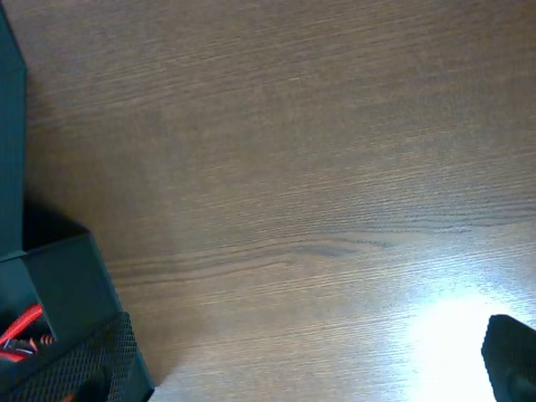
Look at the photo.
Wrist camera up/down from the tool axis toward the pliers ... Down.
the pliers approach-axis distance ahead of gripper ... 189mm.
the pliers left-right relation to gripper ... Left.
